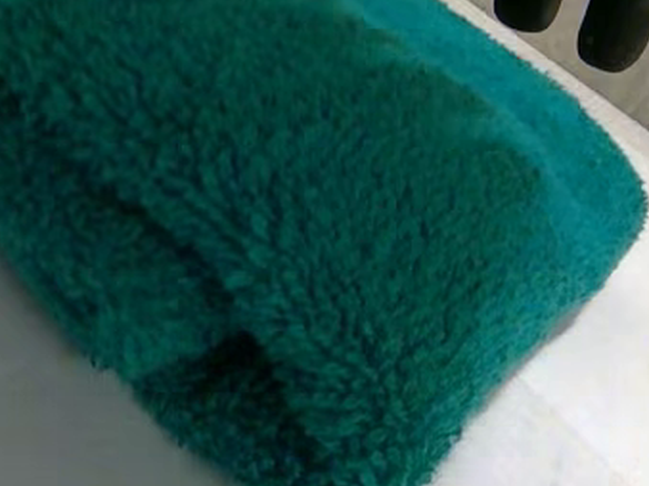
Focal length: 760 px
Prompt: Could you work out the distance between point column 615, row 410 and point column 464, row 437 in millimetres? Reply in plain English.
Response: 64 mm or so.

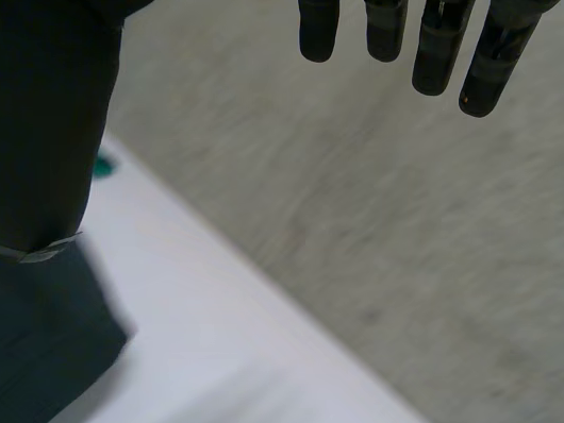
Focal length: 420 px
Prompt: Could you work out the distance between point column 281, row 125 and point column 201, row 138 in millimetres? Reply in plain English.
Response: 156 mm or so.

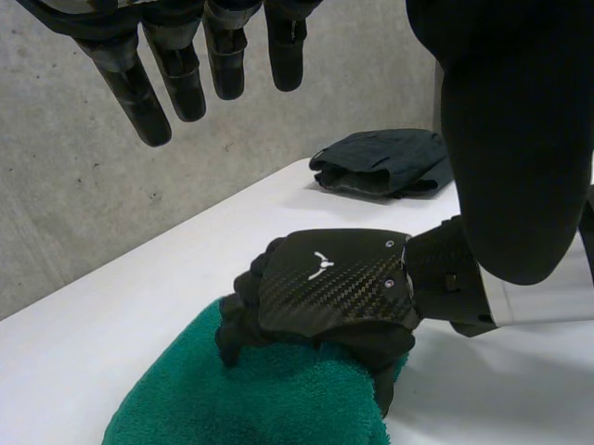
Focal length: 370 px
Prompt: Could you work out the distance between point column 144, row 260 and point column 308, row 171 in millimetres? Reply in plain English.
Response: 429 mm or so.

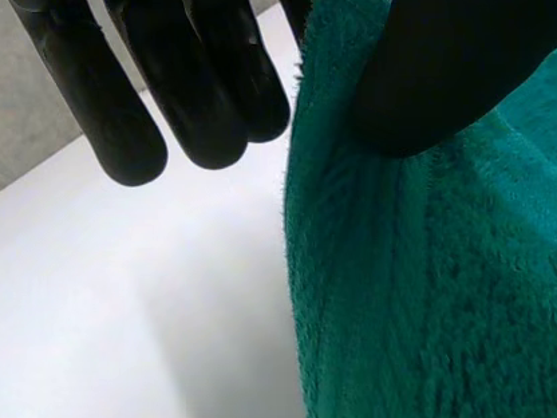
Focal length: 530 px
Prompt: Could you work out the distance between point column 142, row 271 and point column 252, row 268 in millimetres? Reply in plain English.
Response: 82 mm or so.

